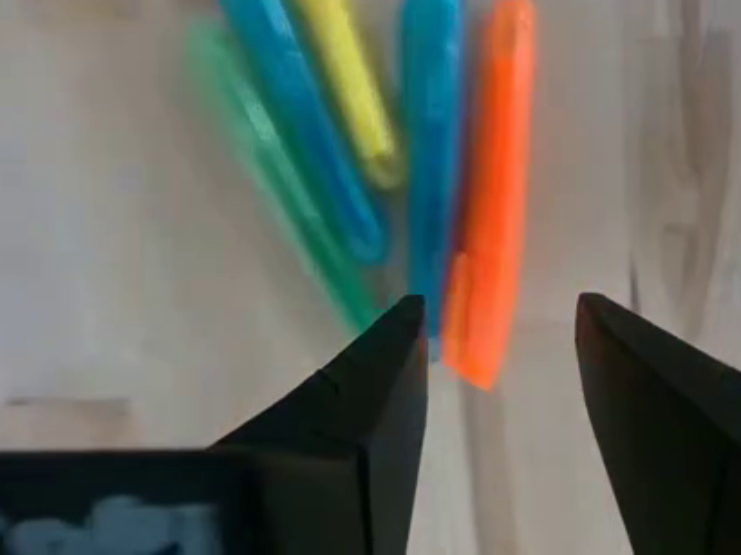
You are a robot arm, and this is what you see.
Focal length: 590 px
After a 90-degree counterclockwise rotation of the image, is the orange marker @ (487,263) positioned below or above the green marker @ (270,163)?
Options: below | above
above
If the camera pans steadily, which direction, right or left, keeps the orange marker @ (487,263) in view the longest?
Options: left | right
right
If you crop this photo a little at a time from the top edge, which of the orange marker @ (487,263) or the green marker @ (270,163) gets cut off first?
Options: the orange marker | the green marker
the green marker
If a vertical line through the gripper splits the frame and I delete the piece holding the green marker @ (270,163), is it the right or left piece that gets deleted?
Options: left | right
left
